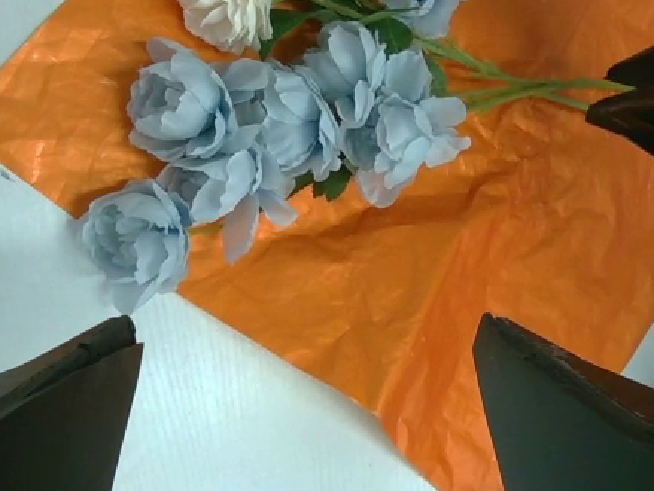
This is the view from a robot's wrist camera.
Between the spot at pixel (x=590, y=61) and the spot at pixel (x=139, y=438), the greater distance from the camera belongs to the spot at pixel (x=590, y=61).
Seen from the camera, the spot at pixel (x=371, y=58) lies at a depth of twelve inches.
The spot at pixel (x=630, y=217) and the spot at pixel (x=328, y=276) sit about thirteen inches from each other.
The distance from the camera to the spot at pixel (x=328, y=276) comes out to fourteen inches.
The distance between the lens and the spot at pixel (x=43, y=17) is ten inches.
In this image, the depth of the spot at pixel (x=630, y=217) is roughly twenty-one inches.
